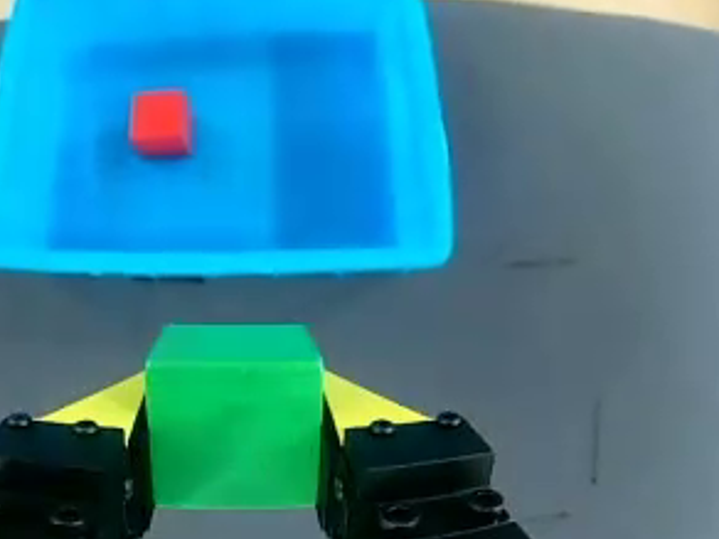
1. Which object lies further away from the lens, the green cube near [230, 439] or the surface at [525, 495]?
The surface at [525, 495].
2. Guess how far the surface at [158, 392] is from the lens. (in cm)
9.3 centimeters.
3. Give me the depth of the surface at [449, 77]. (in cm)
31.7 centimeters.
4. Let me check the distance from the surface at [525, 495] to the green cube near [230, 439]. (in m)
0.255 meters.
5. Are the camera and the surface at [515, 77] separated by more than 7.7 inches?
Yes.
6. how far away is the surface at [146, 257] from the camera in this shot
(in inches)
8.3 inches.
